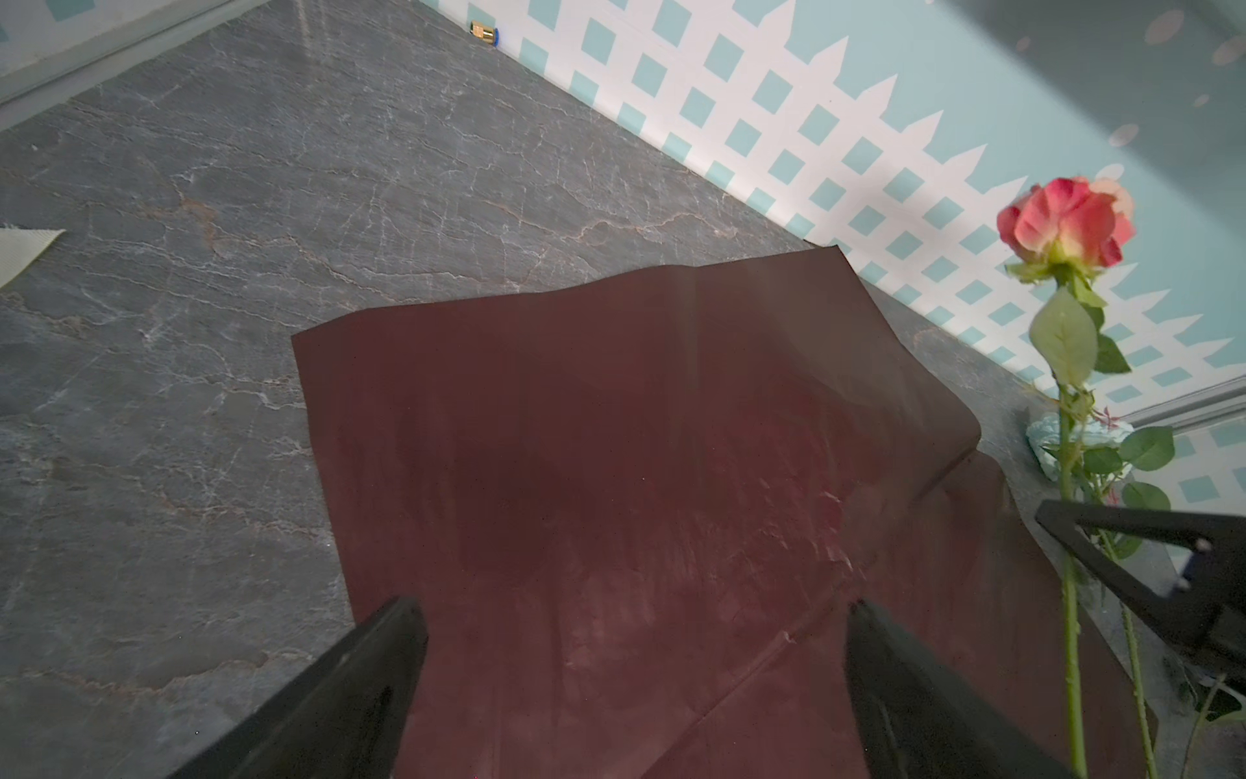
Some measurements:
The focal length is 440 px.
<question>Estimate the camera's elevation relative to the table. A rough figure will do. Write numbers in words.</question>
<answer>Two hundred fifty-six millimetres.</answer>
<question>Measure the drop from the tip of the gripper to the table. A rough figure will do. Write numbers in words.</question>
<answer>One hundred fifty-eight millimetres.</answer>
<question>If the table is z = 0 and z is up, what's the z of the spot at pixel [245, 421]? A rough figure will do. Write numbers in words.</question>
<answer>Zero millimetres.</answer>
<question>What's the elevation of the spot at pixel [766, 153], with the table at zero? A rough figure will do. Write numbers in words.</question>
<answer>Thirty-seven millimetres.</answer>
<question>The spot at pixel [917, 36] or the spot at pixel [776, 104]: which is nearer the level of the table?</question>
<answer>The spot at pixel [776, 104].</answer>
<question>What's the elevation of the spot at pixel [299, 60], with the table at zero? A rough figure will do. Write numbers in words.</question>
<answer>Zero millimetres.</answer>
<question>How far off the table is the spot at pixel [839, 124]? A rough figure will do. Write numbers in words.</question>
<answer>Ninety-eight millimetres.</answer>
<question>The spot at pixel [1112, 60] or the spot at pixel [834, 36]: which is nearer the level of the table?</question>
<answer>The spot at pixel [834, 36].</answer>
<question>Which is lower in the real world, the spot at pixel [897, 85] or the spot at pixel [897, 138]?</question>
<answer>The spot at pixel [897, 138].</answer>
